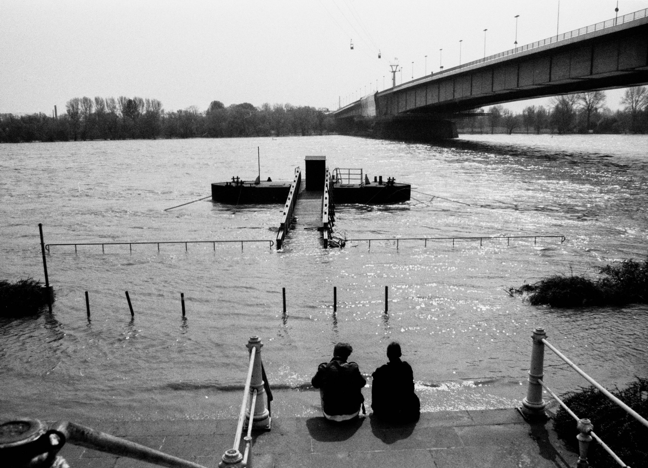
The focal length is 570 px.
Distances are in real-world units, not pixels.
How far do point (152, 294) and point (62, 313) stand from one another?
3419 mm

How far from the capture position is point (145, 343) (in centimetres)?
1648

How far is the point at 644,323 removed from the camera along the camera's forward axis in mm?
17203

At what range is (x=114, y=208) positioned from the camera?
177ft

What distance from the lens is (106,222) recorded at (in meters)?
45.6

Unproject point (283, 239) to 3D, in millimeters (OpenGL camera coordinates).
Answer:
(-2270, -305, -32344)

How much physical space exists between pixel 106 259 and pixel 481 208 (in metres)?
33.0

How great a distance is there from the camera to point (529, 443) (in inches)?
259

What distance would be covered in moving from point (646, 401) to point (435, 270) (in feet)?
62.2

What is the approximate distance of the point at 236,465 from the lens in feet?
14.6

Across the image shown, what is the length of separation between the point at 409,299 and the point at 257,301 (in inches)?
221

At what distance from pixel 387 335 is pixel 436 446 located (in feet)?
34.0

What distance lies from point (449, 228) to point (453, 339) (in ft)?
80.8

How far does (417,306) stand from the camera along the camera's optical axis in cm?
2008

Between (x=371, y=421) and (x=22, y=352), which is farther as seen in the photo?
(x=22, y=352)

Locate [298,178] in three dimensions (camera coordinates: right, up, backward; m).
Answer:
(-2.15, 4.72, -49.09)

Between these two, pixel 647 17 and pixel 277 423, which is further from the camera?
pixel 647 17

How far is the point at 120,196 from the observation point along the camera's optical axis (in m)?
63.8

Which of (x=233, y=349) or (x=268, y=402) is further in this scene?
(x=233, y=349)

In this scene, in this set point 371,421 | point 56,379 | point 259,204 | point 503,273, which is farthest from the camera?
point 259,204

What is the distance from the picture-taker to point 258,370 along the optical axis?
712 cm

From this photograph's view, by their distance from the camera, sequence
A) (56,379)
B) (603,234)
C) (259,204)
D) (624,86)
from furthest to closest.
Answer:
(624,86), (259,204), (603,234), (56,379)

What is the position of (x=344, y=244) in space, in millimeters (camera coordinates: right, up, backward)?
(1142, -583, -31516)
